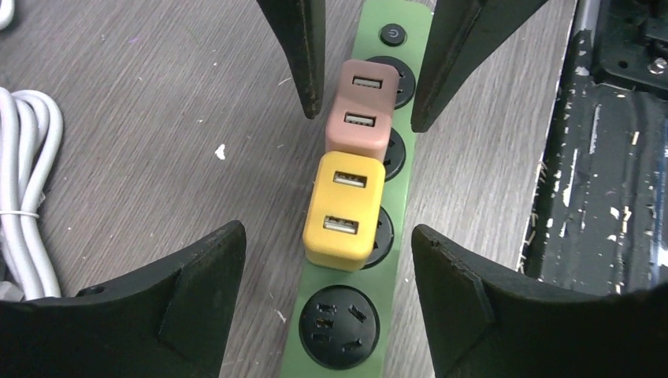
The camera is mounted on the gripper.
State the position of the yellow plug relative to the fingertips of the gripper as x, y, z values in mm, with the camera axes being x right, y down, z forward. (6, -11, -26)
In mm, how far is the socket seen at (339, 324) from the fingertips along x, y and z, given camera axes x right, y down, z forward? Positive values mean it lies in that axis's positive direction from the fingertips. (5, 43, 4)
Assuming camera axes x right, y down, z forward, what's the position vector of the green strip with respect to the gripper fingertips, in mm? (22, 24, 13)
